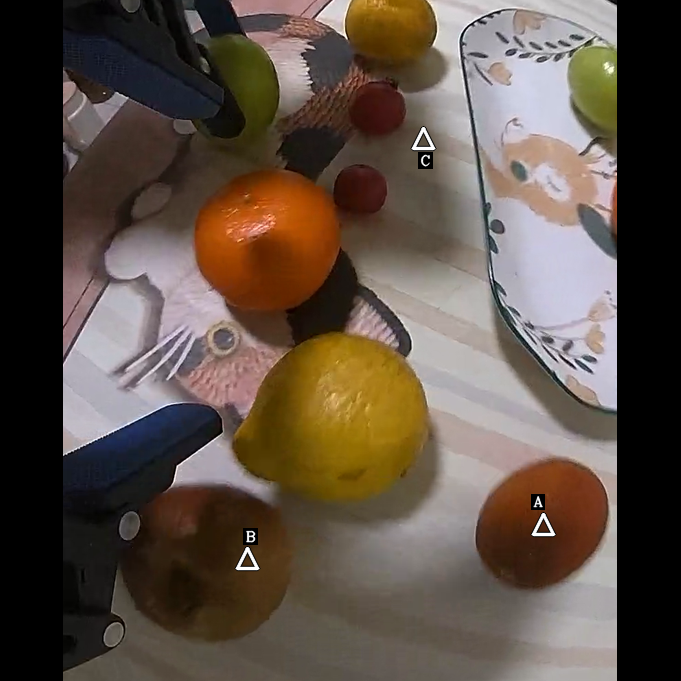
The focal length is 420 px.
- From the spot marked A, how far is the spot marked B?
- 10.3 cm
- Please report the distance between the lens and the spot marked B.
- 12.6 cm
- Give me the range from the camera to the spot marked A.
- 13.2 cm
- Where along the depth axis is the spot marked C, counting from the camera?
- 22.2 cm
